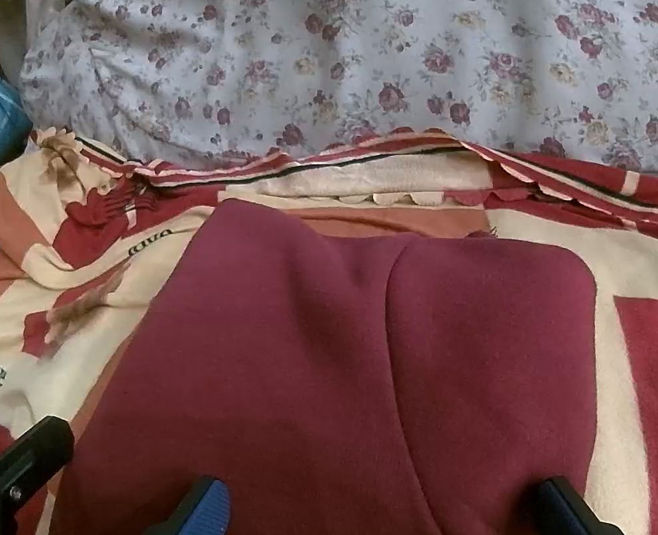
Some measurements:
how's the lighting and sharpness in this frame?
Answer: Dim indoor light, slightly soft
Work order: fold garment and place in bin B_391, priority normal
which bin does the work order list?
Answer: The work order lists bin B_391.
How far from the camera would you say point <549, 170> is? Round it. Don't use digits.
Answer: thirty-two centimetres
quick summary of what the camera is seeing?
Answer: A piece of dark red fabric lies on a patterned red, cream and orange cloth, with floral fabric behind it and gripper parts along the bottom edge.
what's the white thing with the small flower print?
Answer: It's a piece of floral fabric, possibly a sheet or curtain.
